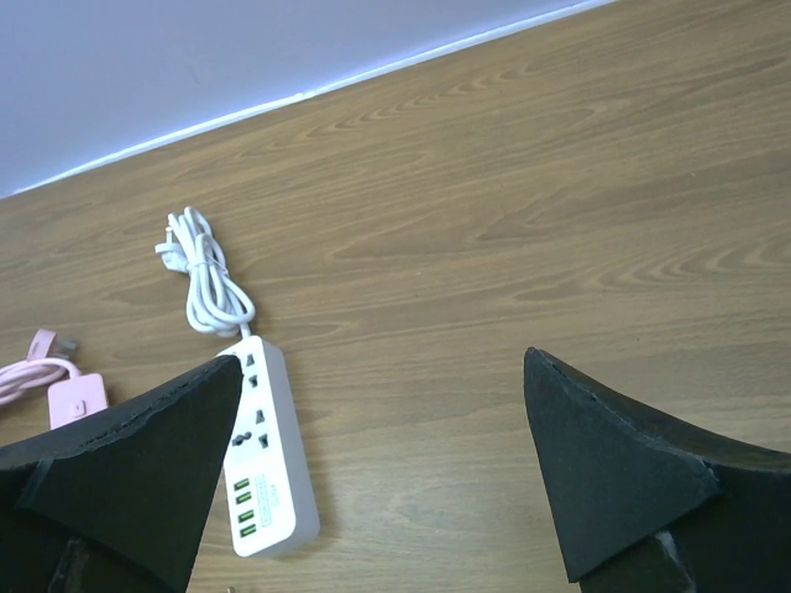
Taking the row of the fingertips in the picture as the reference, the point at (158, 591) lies below it.
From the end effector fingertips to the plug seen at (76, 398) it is 41 cm.
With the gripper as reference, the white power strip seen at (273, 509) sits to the left.
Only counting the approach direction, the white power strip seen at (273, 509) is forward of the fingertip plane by 2 cm.
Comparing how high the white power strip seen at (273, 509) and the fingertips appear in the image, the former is lower.
